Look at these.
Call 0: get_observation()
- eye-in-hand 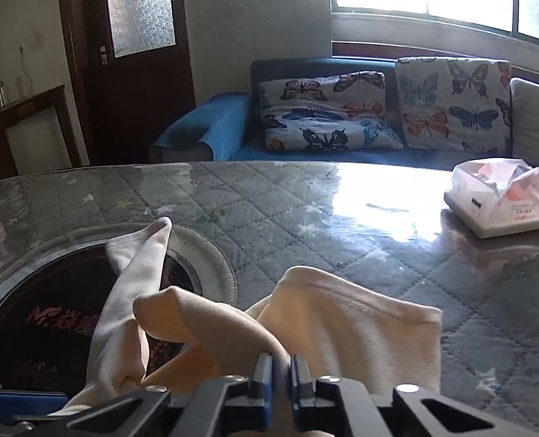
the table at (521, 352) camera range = 0.202 m
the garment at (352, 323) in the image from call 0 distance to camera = 0.211 m
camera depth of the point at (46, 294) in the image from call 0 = 0.307 m
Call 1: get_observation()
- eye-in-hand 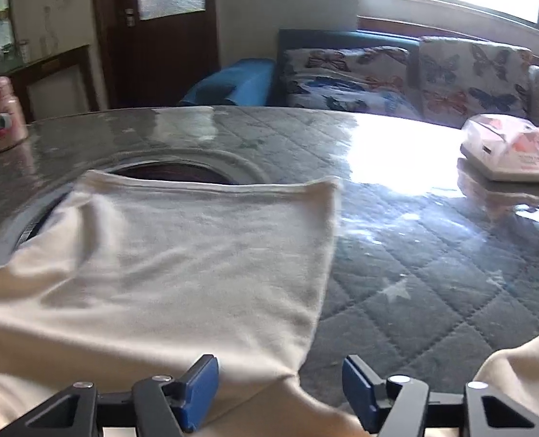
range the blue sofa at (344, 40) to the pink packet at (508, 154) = 1.567 m
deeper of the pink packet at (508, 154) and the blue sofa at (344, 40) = the blue sofa
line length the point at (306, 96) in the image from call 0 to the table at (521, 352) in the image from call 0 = 1.608 m
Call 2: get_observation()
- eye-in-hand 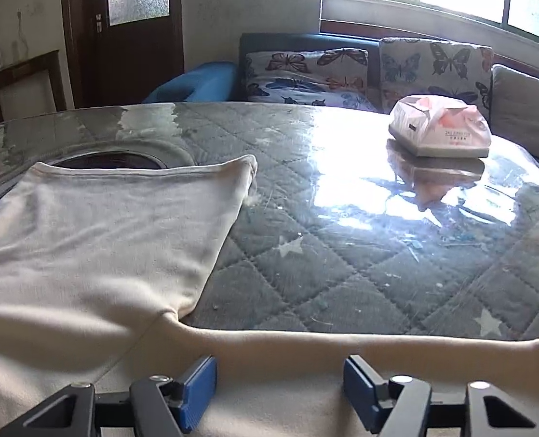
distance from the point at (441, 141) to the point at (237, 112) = 0.304 m
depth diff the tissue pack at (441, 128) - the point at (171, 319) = 0.228 m
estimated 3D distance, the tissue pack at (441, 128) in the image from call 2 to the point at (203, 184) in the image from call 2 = 0.288 m
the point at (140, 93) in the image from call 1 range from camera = 2.348 m
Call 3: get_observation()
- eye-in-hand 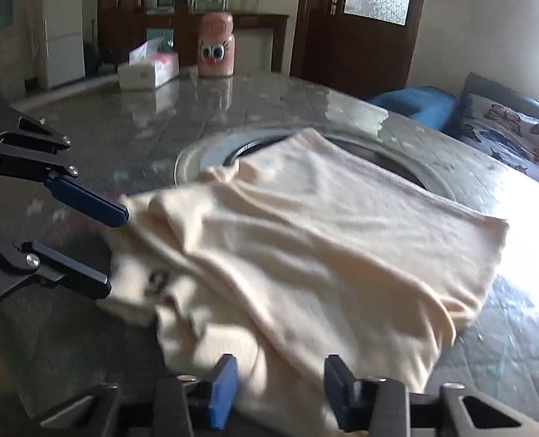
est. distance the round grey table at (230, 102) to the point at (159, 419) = 0.595 m
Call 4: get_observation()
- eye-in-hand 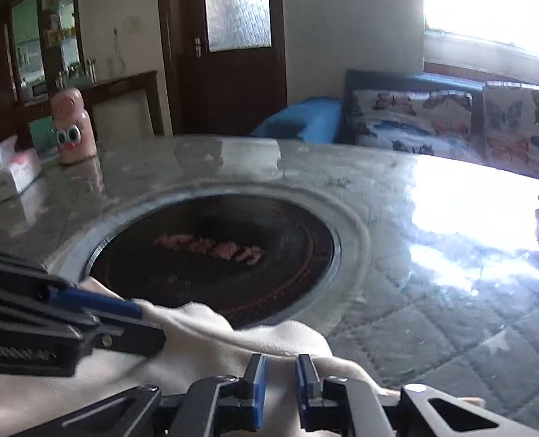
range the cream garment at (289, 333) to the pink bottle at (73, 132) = 0.650 m
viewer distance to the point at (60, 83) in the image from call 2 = 2.101 m
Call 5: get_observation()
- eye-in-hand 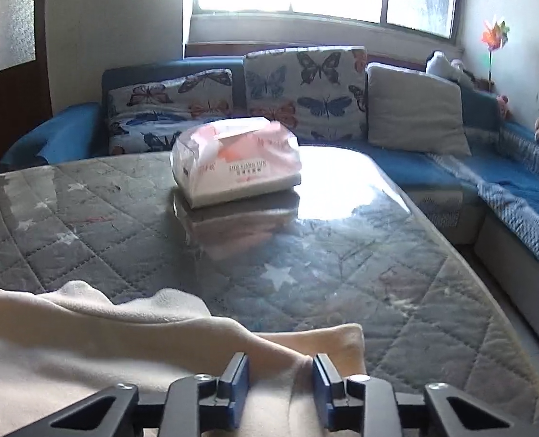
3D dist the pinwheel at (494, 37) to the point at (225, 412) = 2.542 m
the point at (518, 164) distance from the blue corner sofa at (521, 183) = 0.368 m
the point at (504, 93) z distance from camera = 2.003 m
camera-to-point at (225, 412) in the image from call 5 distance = 0.083 m
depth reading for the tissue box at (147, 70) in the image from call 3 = 0.647 m
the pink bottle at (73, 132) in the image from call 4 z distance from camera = 0.630 m
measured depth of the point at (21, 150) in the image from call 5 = 1.056 m
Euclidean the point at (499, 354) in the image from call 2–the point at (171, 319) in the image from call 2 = 0.167 m
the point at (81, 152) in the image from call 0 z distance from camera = 2.287 m
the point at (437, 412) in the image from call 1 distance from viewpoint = 0.076 m
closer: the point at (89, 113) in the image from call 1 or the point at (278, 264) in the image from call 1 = the point at (278, 264) in the image from call 1
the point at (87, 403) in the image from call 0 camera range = 0.146 m
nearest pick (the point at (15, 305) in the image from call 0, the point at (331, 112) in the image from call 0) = the point at (15, 305) in the image from call 0
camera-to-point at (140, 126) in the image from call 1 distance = 0.548 m
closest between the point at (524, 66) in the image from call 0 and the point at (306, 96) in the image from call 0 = the point at (306, 96) in the image from call 0
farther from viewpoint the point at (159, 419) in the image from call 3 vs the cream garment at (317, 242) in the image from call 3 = the cream garment at (317, 242) in the image from call 3
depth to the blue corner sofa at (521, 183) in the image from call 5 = 1.447 m
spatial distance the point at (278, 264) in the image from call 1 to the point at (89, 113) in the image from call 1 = 0.641 m
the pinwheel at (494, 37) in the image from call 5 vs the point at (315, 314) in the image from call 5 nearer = the point at (315, 314) in the image from call 5
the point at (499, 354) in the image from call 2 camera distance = 0.144 m
